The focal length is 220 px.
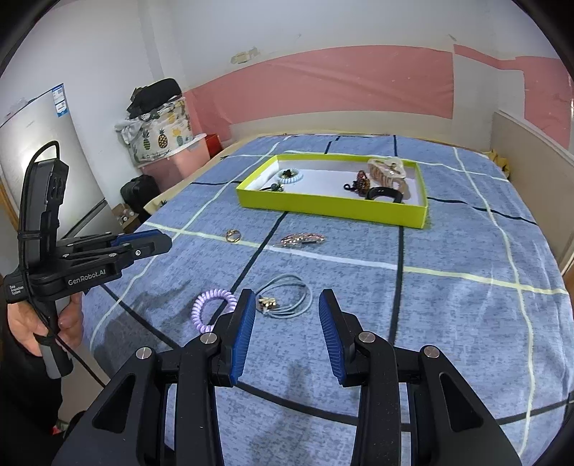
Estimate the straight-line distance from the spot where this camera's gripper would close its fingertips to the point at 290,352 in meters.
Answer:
0.066

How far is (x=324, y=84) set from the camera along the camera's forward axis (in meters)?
1.183

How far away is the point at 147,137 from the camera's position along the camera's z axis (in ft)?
3.748

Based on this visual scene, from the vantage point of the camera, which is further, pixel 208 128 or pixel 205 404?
pixel 208 128

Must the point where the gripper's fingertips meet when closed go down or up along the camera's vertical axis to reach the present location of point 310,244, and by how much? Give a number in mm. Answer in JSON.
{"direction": "up", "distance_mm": 32}

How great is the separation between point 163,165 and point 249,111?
2.616ft

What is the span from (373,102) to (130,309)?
153.3cm

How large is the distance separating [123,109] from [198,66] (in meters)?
0.744

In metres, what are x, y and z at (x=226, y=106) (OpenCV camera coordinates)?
(-0.502, -1.145, 1.584)

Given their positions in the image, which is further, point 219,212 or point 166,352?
point 219,212

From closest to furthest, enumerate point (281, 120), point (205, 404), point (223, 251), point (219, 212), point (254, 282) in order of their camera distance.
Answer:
point (205, 404) → point (254, 282) → point (223, 251) → point (219, 212) → point (281, 120)

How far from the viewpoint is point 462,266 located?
18.7 cm

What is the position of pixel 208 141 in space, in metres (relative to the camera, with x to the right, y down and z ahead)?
(-0.619, -0.799, 1.584)

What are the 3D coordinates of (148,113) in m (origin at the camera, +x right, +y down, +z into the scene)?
(-0.886, -0.822, 1.046)

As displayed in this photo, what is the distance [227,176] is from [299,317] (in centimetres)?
38.2

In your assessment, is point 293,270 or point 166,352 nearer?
point 166,352

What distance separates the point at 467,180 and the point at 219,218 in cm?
47.5

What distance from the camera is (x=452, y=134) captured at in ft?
3.242

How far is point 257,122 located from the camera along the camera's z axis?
1590 millimetres

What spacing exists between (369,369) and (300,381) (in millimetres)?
106

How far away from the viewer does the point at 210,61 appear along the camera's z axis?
1.315 metres

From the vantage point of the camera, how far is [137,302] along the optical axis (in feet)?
0.746

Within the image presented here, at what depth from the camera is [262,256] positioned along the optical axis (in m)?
0.257

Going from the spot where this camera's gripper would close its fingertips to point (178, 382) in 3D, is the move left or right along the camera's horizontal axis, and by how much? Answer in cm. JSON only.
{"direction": "left", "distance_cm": 3.4}

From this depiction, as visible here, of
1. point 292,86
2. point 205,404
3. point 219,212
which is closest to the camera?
point 205,404

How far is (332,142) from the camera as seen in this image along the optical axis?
0.497 metres

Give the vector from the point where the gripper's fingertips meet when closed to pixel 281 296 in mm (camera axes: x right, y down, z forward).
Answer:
(-5, 18, 83)
